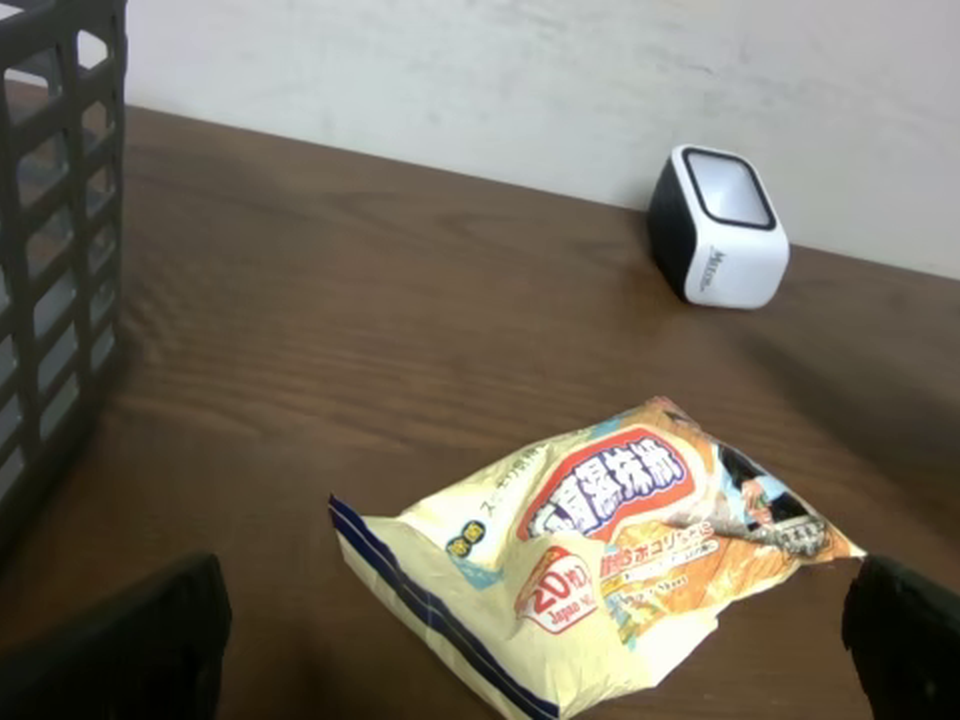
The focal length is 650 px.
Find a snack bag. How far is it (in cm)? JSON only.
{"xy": [521, 613], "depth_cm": 22.7}
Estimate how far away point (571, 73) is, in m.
0.55
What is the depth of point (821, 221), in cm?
66.4
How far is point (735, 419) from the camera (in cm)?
41.6
